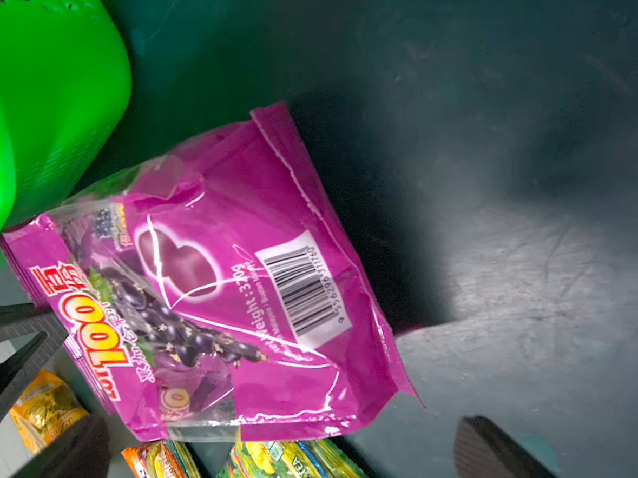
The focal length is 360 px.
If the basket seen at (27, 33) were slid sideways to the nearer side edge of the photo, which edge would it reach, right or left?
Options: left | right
left
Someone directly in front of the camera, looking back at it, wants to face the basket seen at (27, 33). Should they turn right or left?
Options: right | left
right
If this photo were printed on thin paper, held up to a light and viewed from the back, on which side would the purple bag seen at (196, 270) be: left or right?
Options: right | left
right
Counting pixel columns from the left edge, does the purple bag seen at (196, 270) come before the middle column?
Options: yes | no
yes
